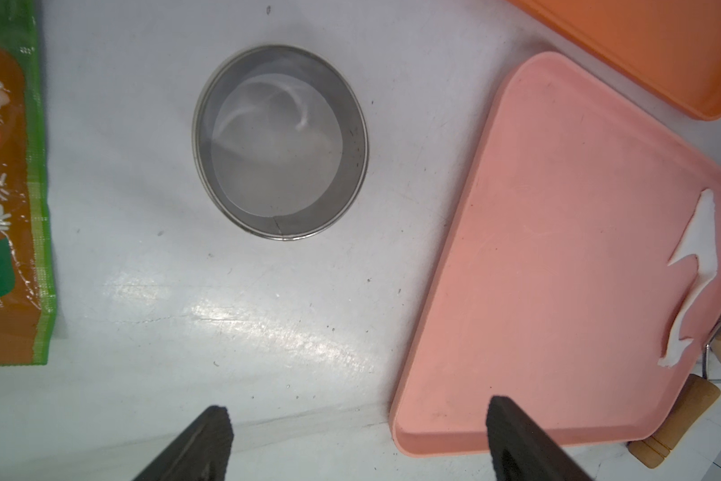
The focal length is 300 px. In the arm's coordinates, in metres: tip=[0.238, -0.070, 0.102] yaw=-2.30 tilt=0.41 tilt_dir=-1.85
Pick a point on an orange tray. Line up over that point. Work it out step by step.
Orange tray: pixel (675, 29)
Spot straight below the gripper: (282, 292)
Error right in the picture ≈ 0.290 m
Error up in the picture ≈ 0.149 m
Picture right, in the arm's axes = (cos(yaw), sin(yaw)) = (cos(-2.30), sin(-2.30)) = (-0.666, -0.746)
Picture up, in the arm's axes = (-sin(yaw), cos(yaw)) = (0.746, -0.666)
Move = error right × picture right + error up × picture up = 0.290 × (-0.666, -0.746) + 0.149 × (0.746, -0.666) = (-0.082, -0.316) m
New position = tip + move = (0.238, -0.070) + (-0.082, -0.316) = (0.156, -0.386) m
Distance to move = √((-0.082)² + (-0.316)²) = 0.326 m
Lined up before moving (within 0.02 m)? 0.326 ≥ 0.02, so no
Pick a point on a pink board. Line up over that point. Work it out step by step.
Pink board: pixel (558, 291)
Spot straight below the gripper: (282, 292)
Error right in the picture ≈ 0.230 m
Error up in the picture ≈ -0.036 m
Picture right, in the arm's axes = (cos(yaw), sin(yaw)) = (cos(-2.30), sin(-2.30)) = (-0.666, -0.746)
Picture up, in the arm's axes = (-sin(yaw), cos(yaw)) = (0.746, -0.666)
Move = error right × picture right + error up × picture up = 0.230 × (-0.666, -0.746) + (-0.036) × (0.746, -0.666) = (-0.180, -0.148) m
New position = tip + move = (0.238, -0.070) + (-0.180, -0.148) = (0.058, -0.218) m
Distance to move = √((-0.180)² + (-0.148)²) = 0.233 m
Lined up before moving (within 0.02 m)? 0.233 ≥ 0.02, so no
